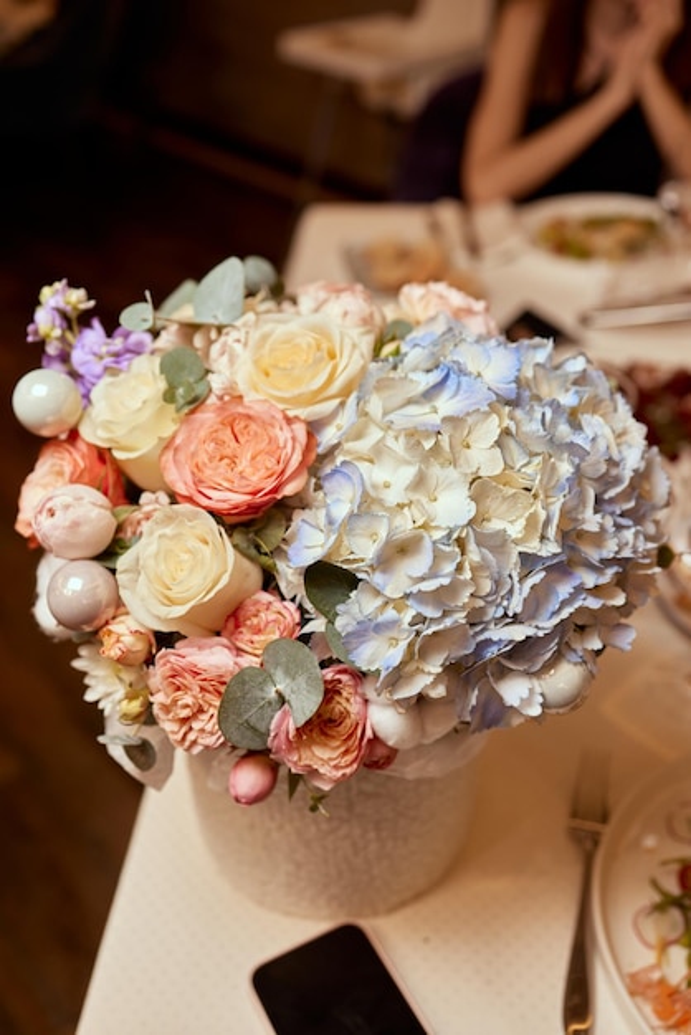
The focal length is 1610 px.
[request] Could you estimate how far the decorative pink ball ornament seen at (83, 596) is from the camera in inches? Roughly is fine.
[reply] 34 inches
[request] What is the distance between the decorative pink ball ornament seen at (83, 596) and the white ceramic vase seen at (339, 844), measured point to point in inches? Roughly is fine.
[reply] 9 inches
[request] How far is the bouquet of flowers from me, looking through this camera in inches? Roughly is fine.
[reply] 33 inches
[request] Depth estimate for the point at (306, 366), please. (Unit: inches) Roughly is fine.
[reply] 35 inches
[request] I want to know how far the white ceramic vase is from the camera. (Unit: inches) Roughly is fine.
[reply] 38 inches
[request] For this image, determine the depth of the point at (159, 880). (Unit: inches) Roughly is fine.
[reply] 41 inches
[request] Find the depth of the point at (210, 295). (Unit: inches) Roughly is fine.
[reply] 37 inches
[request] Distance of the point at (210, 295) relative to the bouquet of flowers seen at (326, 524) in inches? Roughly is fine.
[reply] 7 inches
